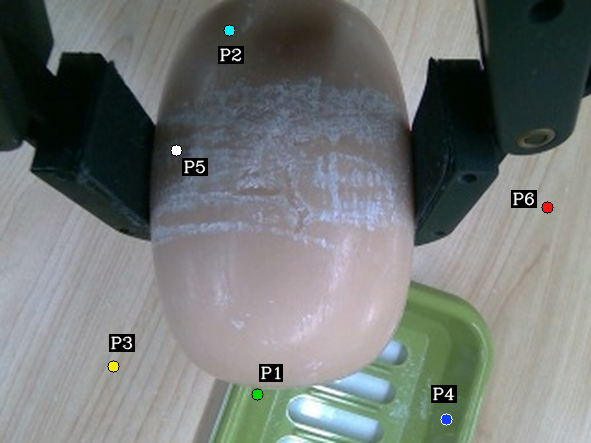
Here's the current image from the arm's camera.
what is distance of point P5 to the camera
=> approximately 7.5 centimeters
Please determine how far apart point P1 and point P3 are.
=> approximately 6.9 centimeters
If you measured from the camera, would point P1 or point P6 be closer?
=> point P1
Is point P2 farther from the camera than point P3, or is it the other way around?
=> point P3
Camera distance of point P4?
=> approximately 15.4 centimeters
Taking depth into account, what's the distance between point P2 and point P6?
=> approximately 18.4 centimeters
